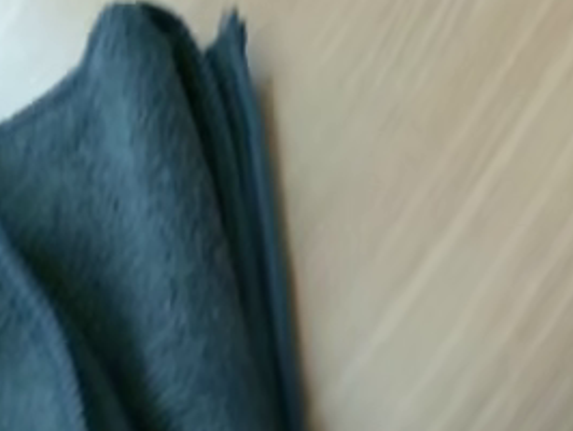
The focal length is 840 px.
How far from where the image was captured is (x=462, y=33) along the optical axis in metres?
0.180

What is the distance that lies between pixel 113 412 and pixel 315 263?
50mm

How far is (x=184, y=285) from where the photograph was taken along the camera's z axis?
0.563 ft

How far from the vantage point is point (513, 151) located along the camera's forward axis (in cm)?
16.1

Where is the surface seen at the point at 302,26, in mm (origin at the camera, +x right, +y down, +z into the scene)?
(4, -44, 205)

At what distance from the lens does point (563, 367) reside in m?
0.138

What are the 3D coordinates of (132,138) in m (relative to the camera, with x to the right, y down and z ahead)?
(-0.033, -0.016, 0.191)

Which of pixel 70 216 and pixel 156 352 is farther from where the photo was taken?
pixel 70 216

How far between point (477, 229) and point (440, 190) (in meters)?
0.012

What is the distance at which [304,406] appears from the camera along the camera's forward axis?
16.2 centimetres

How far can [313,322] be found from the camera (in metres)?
0.169

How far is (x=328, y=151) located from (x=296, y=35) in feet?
0.117

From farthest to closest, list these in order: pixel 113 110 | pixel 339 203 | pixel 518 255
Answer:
pixel 113 110, pixel 339 203, pixel 518 255

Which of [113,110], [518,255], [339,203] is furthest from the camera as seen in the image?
[113,110]

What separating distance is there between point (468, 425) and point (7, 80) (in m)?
0.177

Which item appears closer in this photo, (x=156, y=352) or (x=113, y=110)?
(x=156, y=352)

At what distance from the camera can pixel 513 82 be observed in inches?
6.62

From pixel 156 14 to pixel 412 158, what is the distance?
0.076 metres

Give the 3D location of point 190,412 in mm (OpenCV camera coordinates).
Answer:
(-18, 38, 159)

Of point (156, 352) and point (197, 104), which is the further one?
point (197, 104)

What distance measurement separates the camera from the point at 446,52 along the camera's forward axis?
18.0 centimetres

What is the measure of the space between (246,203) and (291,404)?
0.048 metres

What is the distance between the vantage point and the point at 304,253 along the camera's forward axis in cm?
17.7
